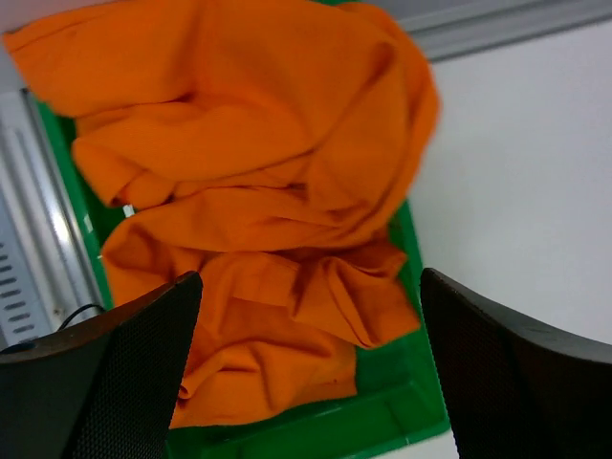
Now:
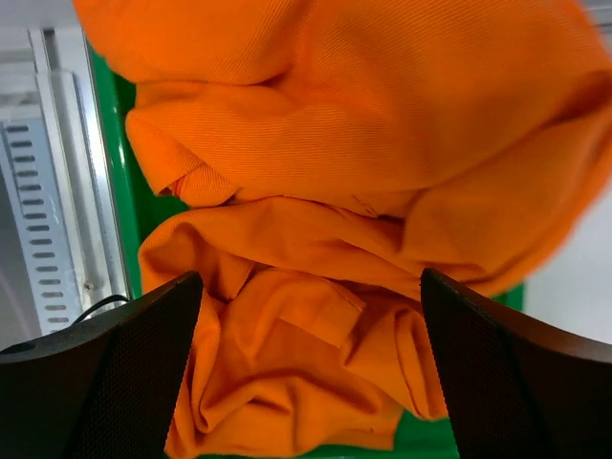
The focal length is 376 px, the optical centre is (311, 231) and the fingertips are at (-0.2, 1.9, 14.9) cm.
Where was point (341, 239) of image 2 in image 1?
[266, 214]
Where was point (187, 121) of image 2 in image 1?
[124, 136]
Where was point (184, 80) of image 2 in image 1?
[115, 108]
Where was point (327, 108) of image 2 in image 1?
[227, 108]
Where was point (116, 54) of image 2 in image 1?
[58, 97]
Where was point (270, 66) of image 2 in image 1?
[179, 86]
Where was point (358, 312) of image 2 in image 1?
[294, 271]
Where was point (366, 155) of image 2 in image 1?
[261, 135]
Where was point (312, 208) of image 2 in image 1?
[237, 193]
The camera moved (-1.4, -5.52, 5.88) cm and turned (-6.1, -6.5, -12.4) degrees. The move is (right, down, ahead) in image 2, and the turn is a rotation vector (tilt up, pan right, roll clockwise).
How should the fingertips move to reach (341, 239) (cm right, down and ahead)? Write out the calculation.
Match in image 1: (266, 214)
Lens distortion: small
Corrected for the turn = (266, 214) rotated by (6.1, 6.5, 12.4) degrees = (317, 169)
Parallax in y = 169 - 239 = -70 px
Pixels from centre = 169 - 231 = -62 px
Depth = (focal length * move down - pixels from centre * move ahead) / parallax = (376 * (-5.52) - (-62) * 5.88) / (-70) = (-2075.52 - (-364.56)) / (-70) = -1710.96 / (-70) = 24.4 cm
Right of the camera = (x - centre x) * depth / focal length = (341 - 311) * 24.4 / 376 = 1.9 cm
Down from the camera = (y - centre y) * depth / focal length = (239 - 231) * 24.4 / 376 = 0.5 cm
Offset = (right, down, depth) - fingertips = (1.9, 0.5, 24.4) - (-0.2, 1.9, 14.9) = (2.1, -1.4, 9.5) cm
Between the fingers? no
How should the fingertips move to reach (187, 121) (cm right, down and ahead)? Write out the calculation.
Match in image 1: (124, 136)
Lens distortion: small
Corrected for the turn = (124, 136) rotated by (6.1, 6.5, 12.4) degrees = (197, 64)
Parallax in y = 64 - 121 = -57 px
Pixels from centre = 64 - 231 = -167 px
Depth = (focal length * move down - pixels from centre * move ahead) / parallax = (376 * (-5.52) - (-167) * 5.88) / (-57) = (-2075.52 - (-981.96)) / (-57) = -1093.56 / (-57) = 19.2 cm
Right of the camera = (x - centre x) * depth / focal length = (187 - 311) * 19.2 / 376 = -6.3 cm
Down from the camera = (y - centre y) * depth / focal length = (121 - 231) * 19.2 / 376 = -5.6 cm
Offset = (right, down, depth) - fingertips = (-6.3, -5.6, 19.2) - (-0.2, 1.9, 14.9) = (-6.1, -7.5, 4.3) cm
Between the fingers? no
